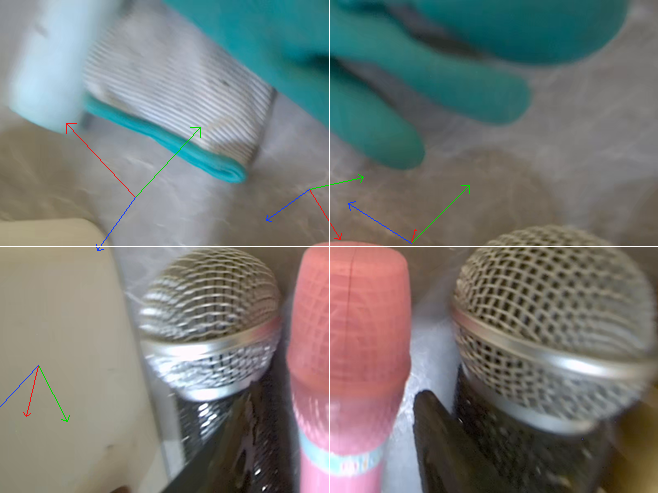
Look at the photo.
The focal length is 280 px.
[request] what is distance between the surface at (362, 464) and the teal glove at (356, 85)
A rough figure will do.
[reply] 12 centimeters
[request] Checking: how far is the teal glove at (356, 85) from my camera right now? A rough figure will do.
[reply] 10 centimeters
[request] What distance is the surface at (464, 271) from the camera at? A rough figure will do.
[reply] 9 centimeters
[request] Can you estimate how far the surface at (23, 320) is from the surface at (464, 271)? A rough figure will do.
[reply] 17 centimeters
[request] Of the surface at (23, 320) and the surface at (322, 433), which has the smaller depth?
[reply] the surface at (322, 433)
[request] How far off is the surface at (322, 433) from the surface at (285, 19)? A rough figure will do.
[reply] 13 centimeters
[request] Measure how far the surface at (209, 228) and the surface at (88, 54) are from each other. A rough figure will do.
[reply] 9 centimeters
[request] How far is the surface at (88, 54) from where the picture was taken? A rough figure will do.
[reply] 12 centimeters
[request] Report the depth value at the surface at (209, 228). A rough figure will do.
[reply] 14 centimeters
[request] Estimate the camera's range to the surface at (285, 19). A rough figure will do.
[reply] 10 centimeters
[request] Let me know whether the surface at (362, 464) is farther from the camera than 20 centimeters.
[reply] no
